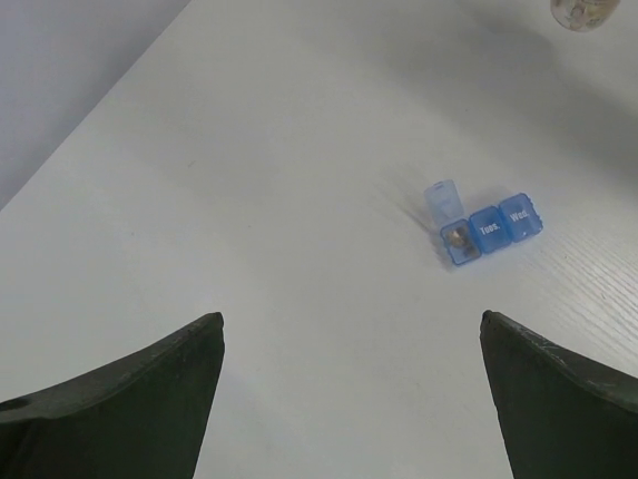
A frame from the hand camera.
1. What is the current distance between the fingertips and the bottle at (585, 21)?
0.362 meters in a straight line.
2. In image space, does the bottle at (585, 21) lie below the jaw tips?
No.
